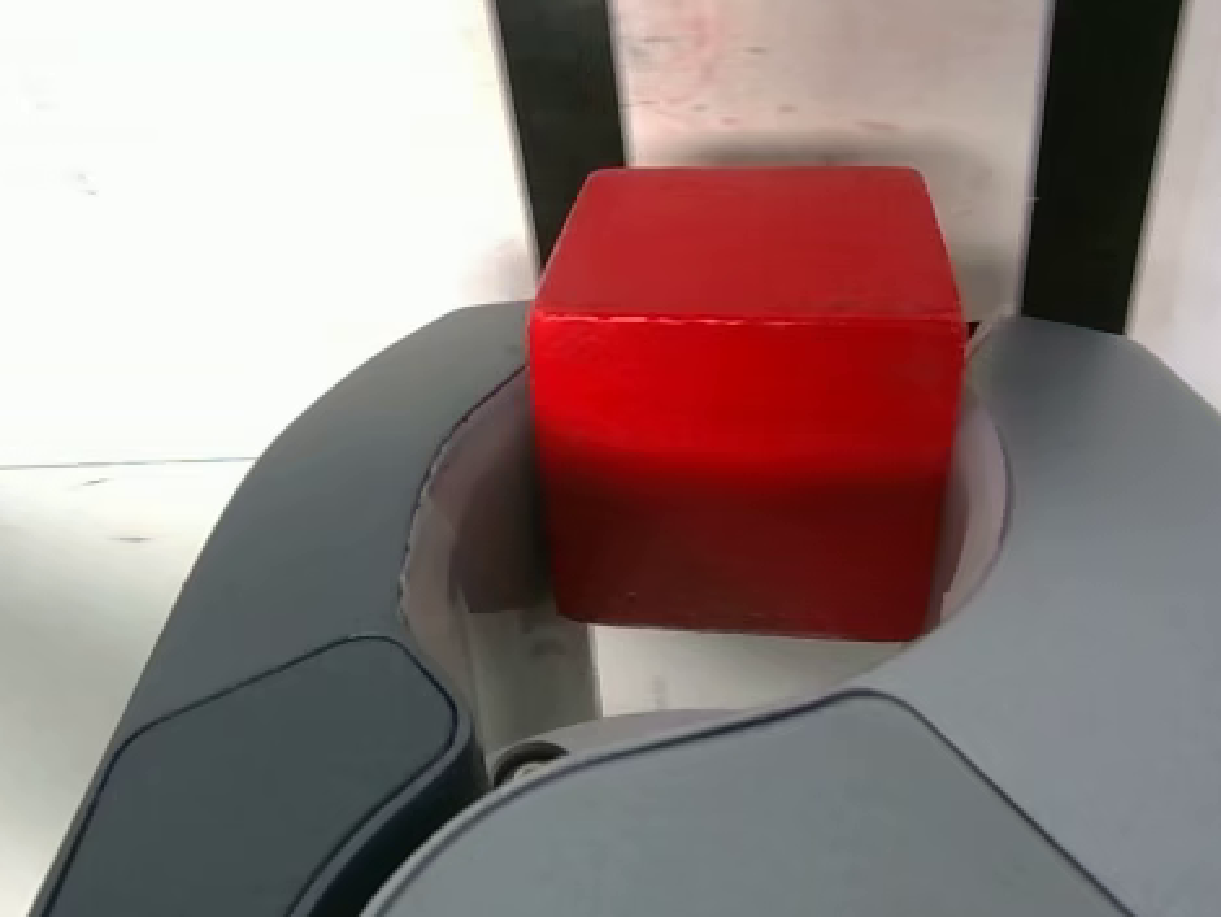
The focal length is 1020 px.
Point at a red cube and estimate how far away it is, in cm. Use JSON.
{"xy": [746, 328], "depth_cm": 9.3}
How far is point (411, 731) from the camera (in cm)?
6.9
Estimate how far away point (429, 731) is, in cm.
6.9
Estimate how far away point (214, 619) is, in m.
0.08
